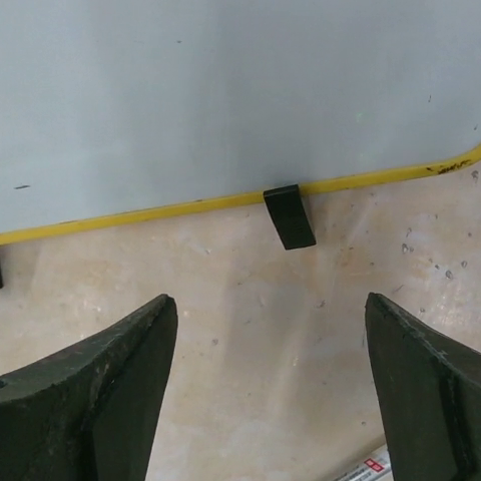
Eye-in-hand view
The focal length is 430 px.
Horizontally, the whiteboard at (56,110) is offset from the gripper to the left.
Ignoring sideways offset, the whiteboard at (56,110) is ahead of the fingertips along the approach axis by 0.033 m.
